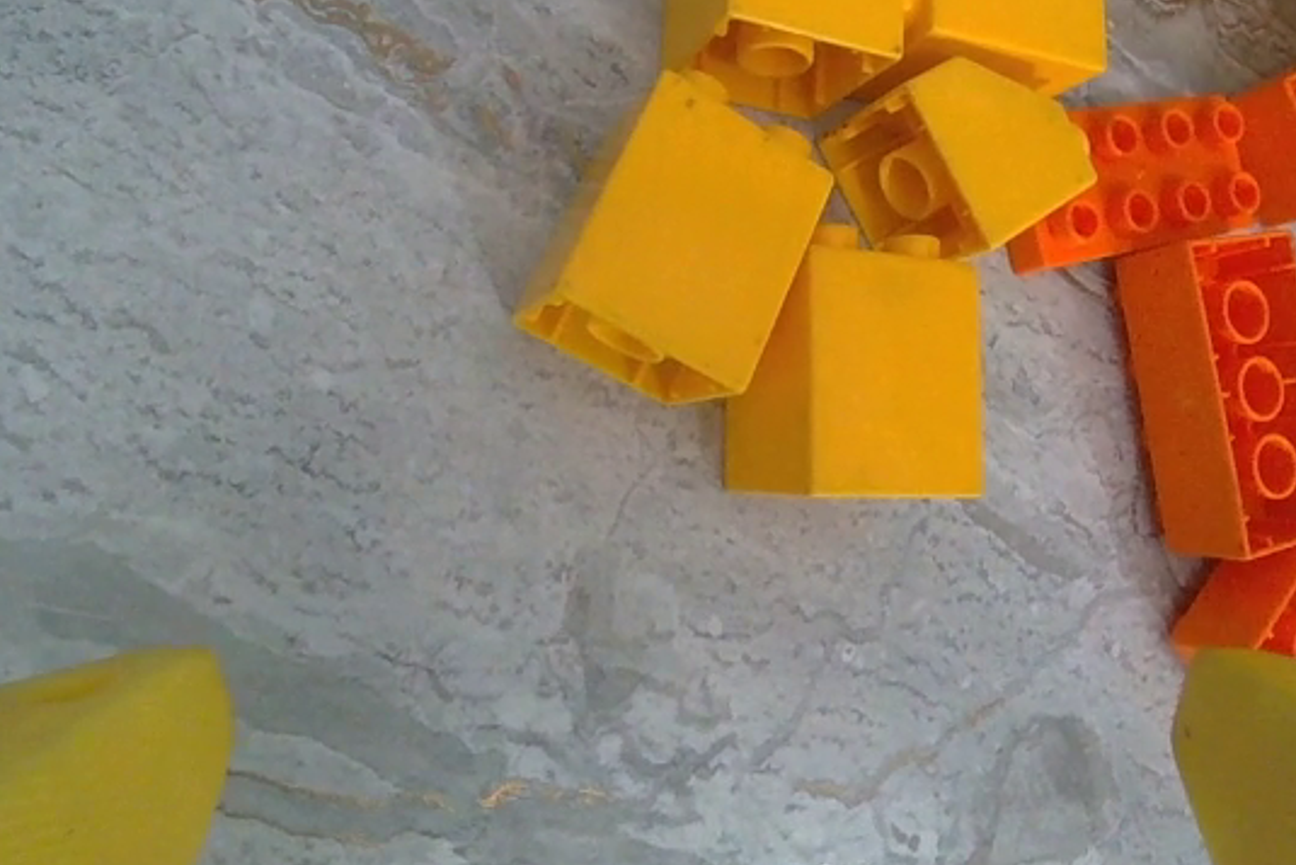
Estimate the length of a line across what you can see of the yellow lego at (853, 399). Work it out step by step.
Physical size ≈ 4.2 cm
Edge pixels: (853, 231), (853, 495)
Apparent size = 495 - 231 = 264 px
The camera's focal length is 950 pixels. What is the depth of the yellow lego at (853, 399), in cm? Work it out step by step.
Depth = focal length * physical size / apparent size = 950 * 4.2 / 264 = 15.1 cm
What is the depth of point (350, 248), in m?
0.150
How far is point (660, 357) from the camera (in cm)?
14.9
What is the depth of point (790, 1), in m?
0.149
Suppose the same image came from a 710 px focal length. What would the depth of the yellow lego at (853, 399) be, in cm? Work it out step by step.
Depth = focal length * physical size / apparent size = 710 * 4.2 / 264 = 11.3 cm
